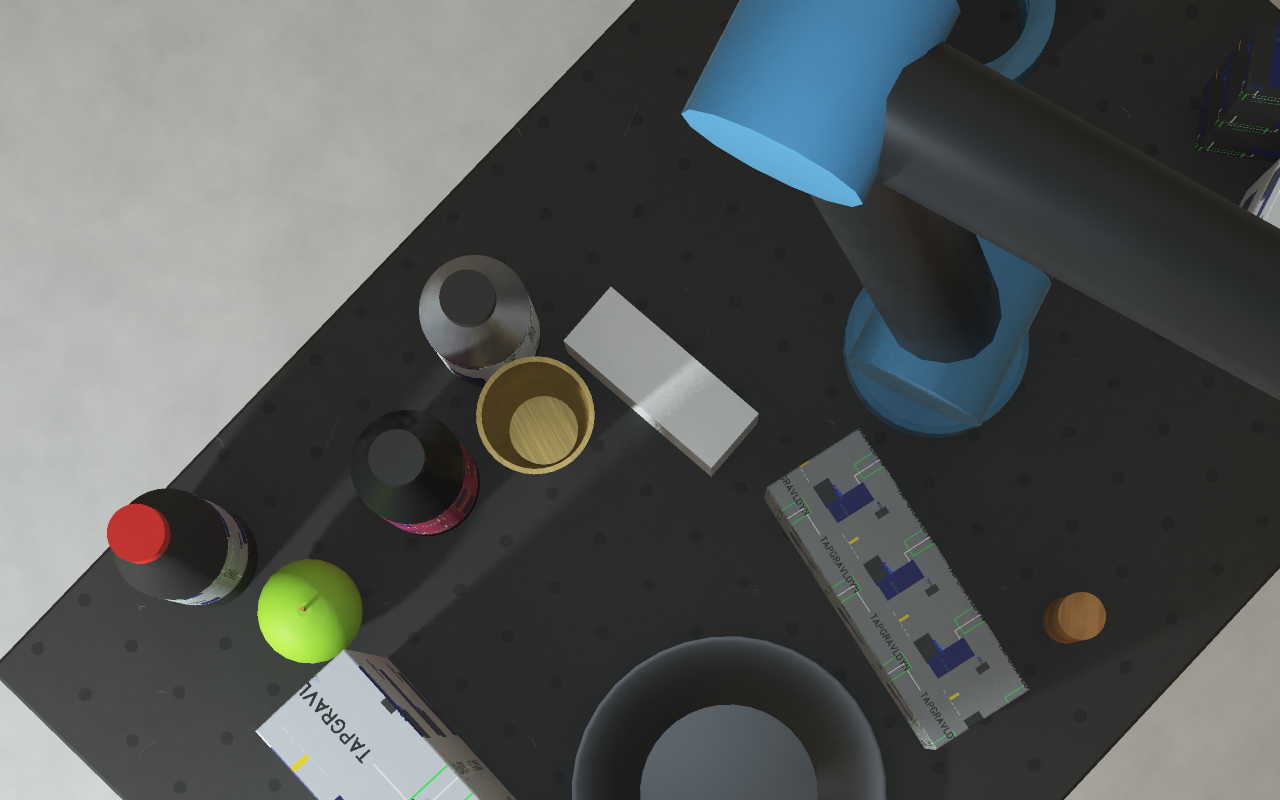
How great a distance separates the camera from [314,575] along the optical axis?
179.1cm

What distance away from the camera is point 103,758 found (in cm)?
183.2

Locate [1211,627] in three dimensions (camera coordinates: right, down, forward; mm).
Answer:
(333, 133, 1826)

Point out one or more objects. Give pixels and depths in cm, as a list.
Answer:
- bottle (478, 317): 167.9 cm

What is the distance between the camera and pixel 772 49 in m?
1.22

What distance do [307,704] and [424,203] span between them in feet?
3.37

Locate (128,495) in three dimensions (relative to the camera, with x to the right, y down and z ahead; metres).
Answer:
(-0.419, 0.078, 2.569)

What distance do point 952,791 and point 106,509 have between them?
0.98 metres

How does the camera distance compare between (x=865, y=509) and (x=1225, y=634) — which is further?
(x=1225, y=634)

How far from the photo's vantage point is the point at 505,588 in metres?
1.84

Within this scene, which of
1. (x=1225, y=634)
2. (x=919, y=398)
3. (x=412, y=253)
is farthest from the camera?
(x=1225, y=634)

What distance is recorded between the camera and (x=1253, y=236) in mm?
1261

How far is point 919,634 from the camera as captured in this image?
68.33 inches

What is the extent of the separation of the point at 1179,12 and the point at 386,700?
25.36 inches

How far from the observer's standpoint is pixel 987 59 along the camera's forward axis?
1863 mm

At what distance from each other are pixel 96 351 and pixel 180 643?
2.582 feet

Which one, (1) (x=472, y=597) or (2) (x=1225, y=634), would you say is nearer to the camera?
(1) (x=472, y=597)

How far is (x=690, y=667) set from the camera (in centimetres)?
181.7
